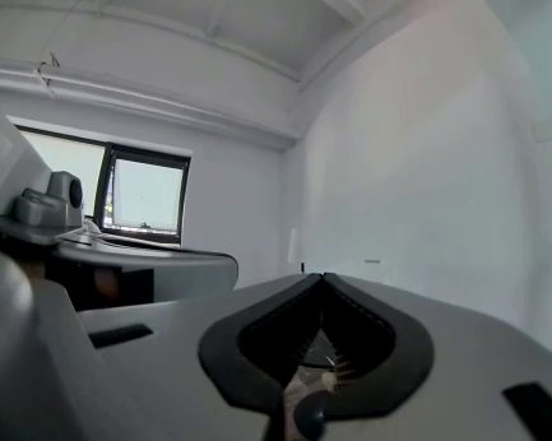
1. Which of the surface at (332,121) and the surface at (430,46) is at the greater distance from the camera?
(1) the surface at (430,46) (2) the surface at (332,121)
2
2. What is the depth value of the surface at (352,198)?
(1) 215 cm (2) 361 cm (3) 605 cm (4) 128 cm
4
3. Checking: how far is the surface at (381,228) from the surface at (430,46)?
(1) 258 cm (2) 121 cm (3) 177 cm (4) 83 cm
2
